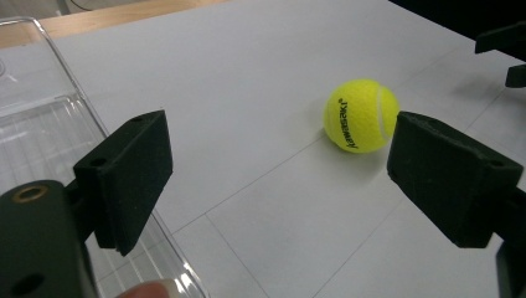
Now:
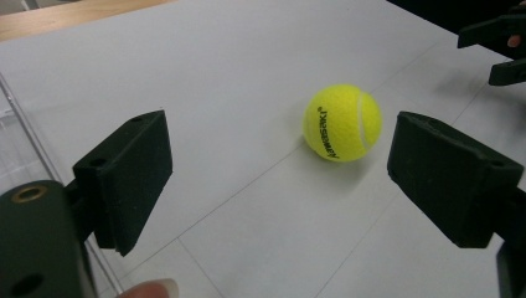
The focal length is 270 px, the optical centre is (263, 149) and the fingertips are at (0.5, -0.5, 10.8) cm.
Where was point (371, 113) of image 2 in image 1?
[390, 105]
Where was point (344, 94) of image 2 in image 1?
[364, 87]
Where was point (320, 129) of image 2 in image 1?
[340, 119]
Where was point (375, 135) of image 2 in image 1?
[392, 127]
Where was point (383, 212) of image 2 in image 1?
[401, 202]
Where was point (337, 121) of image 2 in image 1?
[357, 111]
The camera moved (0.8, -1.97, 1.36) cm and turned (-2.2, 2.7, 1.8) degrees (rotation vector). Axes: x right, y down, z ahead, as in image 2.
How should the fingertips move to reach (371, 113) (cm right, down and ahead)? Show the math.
In image 1: (390, 105)
Lens distortion: small
Without the rotation = (390, 105) rotated by (2.2, -2.7, -1.8) degrees = (374, 92)
Shift in y = 92 − 113 = -21 px
Pixels from centre = 92 − 149 = -57 px
Depth = (focal length × move down − pixels from centre × move ahead) / shift = (270 × (-1.97) − (-57) × 1.36) / (-21) = (-531.9 − (-77.52)) / (-21) = -454.38 / (-21) = 21.6 cm
Right of the camera = (x − centre x) × depth / focal length = (371 − 263) × 21.6 / 270 = 8.6 cm
Down from the camera = (y − centre y) × depth / focal length = (113 − 149) × 21.6 / 270 = -2.9 cm
From the fingertips = (right, down, depth) − fingertips = (8.6, -2.9, 21.6) − (0.5, -0.5, 10.8) = (8.1, -2.4, 10.8) cm
Between the fingers? no
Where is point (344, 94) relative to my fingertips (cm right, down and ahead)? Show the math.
In image 1: (364, 87)
Lens distortion: small
Without the rotation = (364, 87) rotated by (2.2, -2.7, -1.8) degrees = (349, 74)
Shift in y = 74 − 94 = -20 px
Pixels from centre = 74 − 149 = -75 px
Depth = (focal length × move down − pixels from centre × move ahead) / shift = (270 × (-1.97) − (-75) × 1.36) / (-20) = (-531.9 − (-102)) / (-20) = -429.9 / (-20) = 21.5 cm
Right of the camera = (x − centre x) × depth / focal length = (344 − 263) × 21.5 / 270 = 6.5 cm
Down from the camera = (y − centre y) × depth / focal length = (94 − 149) × 21.5 / 270 = -4.4 cm
From the fingertips = (right, down, depth) − fingertips = (6.5, -4.4, 21.5) − (0.5, -0.5, 10.8) = (6.0, -3.9, 10.7) cm
Between the fingers? no
